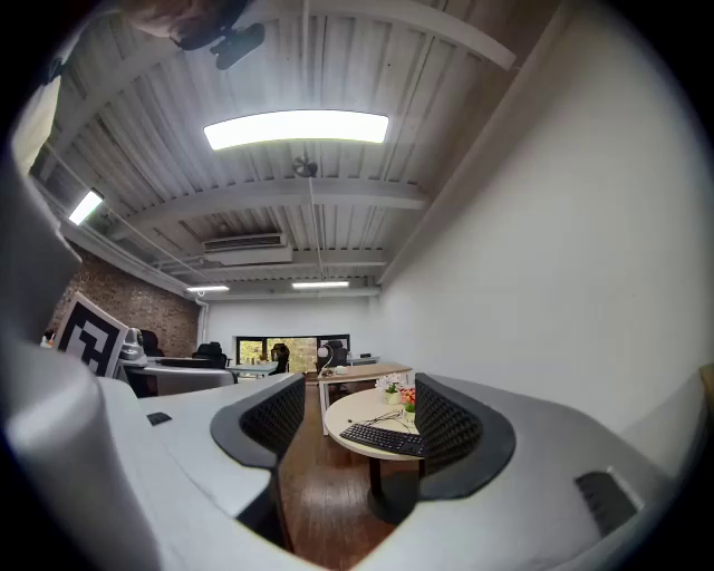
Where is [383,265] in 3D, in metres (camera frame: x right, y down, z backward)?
(0.582, -0.507, -4.096)

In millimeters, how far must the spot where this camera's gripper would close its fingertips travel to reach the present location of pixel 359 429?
849

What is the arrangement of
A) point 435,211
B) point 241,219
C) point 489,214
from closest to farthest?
point 489,214 → point 435,211 → point 241,219

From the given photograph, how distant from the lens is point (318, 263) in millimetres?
3455

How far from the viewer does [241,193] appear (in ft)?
5.470

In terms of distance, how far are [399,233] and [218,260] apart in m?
3.548

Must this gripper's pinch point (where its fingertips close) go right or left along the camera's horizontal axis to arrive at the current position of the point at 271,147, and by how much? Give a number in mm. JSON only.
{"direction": "left", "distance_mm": 927}

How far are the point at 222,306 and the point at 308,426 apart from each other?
4.885m

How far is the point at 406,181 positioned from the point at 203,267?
14.542 feet

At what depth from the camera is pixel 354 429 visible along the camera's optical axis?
673 millimetres

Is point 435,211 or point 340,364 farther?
point 340,364

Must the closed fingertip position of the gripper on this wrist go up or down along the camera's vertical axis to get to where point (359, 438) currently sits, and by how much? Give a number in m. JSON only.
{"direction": "down", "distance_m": 0.607}

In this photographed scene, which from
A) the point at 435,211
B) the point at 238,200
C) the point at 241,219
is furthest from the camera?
the point at 241,219

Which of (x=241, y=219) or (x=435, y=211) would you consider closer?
(x=435, y=211)

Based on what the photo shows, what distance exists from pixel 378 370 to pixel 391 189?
2.455 m

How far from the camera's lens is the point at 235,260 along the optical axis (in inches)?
112.87

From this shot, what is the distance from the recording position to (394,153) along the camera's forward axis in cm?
161.2

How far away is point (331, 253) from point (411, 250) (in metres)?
1.646

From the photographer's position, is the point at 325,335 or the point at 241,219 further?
the point at 325,335

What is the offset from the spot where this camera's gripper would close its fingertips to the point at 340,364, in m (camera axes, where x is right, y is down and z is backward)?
(-0.420, 1.724, -3.559)

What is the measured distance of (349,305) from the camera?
17.701ft

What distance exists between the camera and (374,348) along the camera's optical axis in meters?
5.119

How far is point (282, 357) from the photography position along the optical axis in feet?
10.157

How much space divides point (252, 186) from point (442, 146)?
2.291 meters

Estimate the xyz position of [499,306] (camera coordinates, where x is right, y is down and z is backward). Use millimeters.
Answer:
(1196, 167, -1204)

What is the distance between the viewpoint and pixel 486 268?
4.356 feet

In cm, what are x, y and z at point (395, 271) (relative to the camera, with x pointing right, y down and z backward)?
(77.7, -32.6, -359.2)
